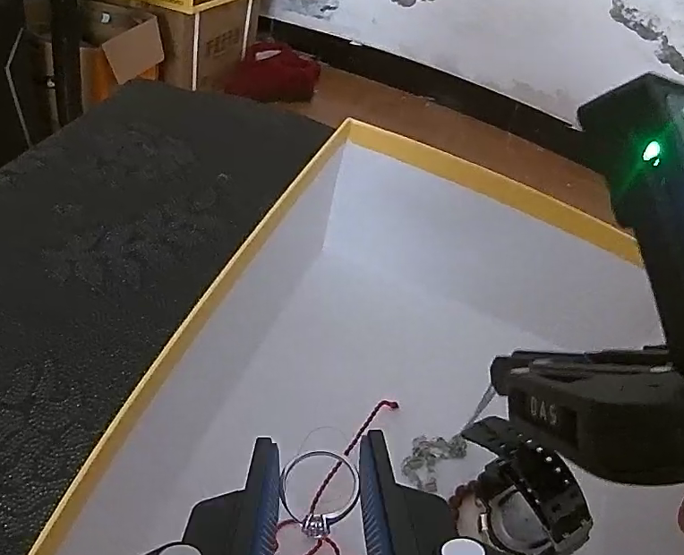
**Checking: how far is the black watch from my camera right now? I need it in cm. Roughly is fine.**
22 centimetres

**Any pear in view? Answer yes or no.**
No

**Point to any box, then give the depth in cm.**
(167, 353), 19 centimetres

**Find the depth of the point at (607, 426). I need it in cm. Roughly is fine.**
11 centimetres

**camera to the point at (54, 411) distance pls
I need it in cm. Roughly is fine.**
27 centimetres

